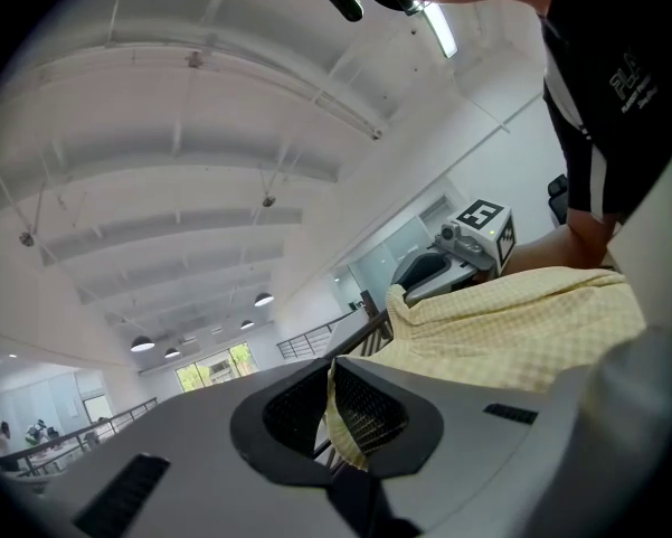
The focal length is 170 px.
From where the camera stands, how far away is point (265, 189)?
9.270ft

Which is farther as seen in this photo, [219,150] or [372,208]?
[372,208]

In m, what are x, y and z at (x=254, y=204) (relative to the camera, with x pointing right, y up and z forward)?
(-1.686, 1.359, 3.169)

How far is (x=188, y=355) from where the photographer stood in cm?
460.0

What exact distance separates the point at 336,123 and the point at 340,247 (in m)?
2.551

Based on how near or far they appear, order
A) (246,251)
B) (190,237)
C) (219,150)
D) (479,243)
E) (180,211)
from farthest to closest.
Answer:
(246,251)
(190,237)
(180,211)
(219,150)
(479,243)

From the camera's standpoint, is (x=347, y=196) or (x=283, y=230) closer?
(x=347, y=196)

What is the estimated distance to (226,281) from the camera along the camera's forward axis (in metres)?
4.700

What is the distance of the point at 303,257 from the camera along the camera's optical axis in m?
4.866

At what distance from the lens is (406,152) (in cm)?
256.0

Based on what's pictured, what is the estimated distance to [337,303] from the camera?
4.950 meters

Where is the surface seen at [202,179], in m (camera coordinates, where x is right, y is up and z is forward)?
(-2.055, 1.412, 2.024)

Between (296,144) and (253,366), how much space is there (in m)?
7.612

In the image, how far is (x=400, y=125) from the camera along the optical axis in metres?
2.443

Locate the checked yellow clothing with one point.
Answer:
(509, 321)

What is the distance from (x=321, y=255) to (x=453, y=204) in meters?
3.685

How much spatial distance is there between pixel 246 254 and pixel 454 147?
5263 millimetres

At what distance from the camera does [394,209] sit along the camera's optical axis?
3018 mm
